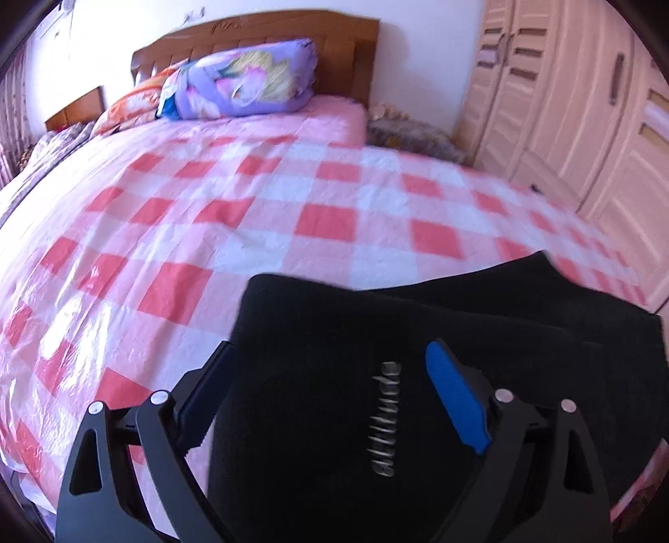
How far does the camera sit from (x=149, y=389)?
12.9 centimetres

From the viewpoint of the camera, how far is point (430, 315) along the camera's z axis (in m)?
0.154

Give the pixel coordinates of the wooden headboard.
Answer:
[259, 37]

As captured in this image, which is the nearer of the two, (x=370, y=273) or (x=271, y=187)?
(x=370, y=273)

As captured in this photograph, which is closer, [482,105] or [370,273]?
[370,273]

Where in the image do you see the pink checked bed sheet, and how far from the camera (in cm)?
[208,233], 22.8 cm

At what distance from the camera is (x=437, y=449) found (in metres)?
0.105

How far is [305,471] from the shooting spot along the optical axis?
10.0 centimetres

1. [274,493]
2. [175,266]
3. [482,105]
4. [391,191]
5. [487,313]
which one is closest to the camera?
[274,493]

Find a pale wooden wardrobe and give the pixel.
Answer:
[564, 104]

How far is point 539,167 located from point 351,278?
0.937 m

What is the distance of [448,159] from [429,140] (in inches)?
5.96

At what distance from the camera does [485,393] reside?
6.9cm

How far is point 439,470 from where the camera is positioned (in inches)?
3.82

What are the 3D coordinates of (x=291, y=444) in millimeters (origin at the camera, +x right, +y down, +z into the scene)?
(-21, 84, 107)

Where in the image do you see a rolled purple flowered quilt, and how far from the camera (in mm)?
(242, 79), 737 mm

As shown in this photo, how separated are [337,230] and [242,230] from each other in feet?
0.300

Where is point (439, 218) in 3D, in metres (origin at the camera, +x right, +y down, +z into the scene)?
(0.122, -0.065, 0.273)

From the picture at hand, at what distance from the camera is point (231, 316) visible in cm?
17.6

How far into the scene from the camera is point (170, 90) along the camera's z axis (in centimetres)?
74.0

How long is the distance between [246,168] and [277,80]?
730 mm
